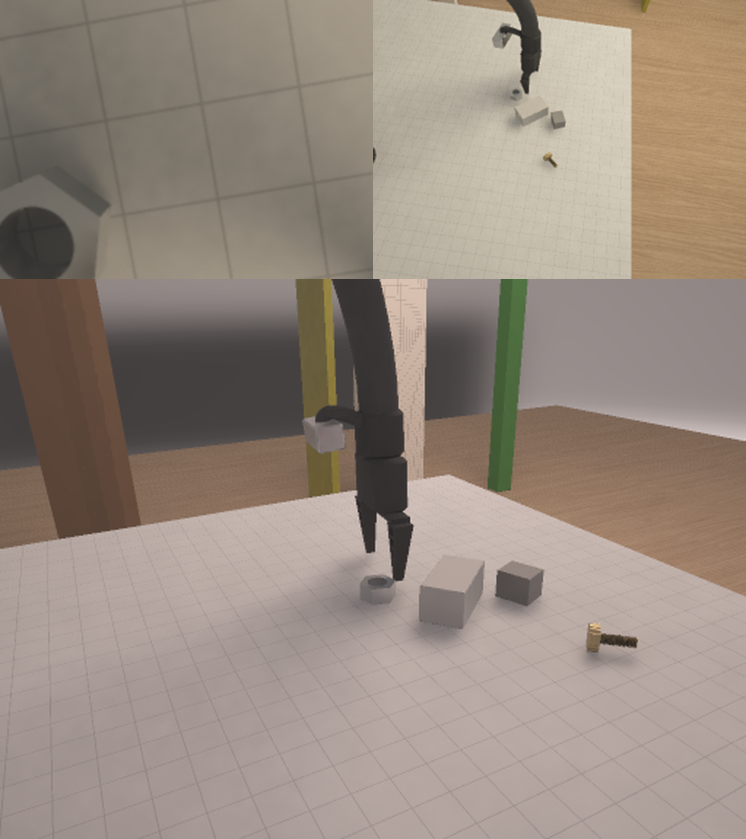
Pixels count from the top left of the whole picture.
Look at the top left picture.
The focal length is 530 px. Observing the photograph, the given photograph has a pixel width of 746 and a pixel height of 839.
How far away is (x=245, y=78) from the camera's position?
0.475 feet

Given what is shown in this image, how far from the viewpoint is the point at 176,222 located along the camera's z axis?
0.15m

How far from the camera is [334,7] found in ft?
0.47

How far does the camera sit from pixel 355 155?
0.15m

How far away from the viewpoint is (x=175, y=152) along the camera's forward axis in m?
0.15

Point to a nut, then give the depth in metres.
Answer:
[16, 264], 0.141 metres

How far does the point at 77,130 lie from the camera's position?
0.15 metres

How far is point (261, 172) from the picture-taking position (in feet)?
0.48

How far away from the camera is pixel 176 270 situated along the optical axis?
149 millimetres
